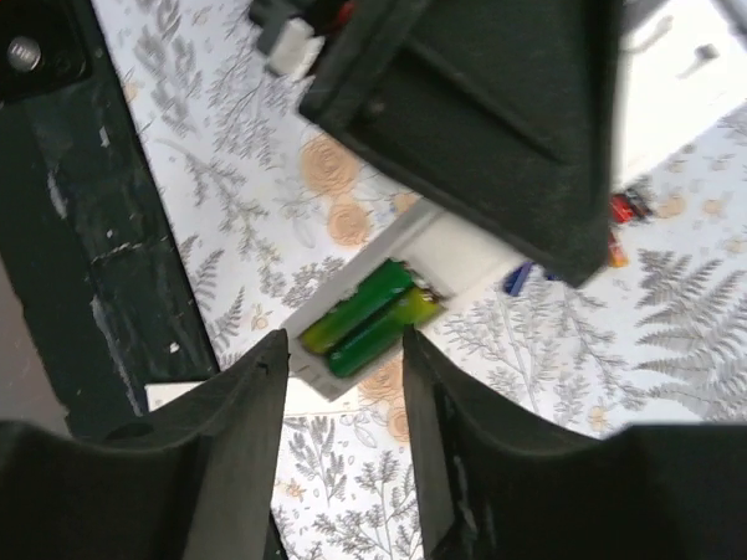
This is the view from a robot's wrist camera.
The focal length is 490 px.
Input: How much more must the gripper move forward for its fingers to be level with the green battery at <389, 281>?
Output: 0.3 in.
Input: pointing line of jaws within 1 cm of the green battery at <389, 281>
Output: No.
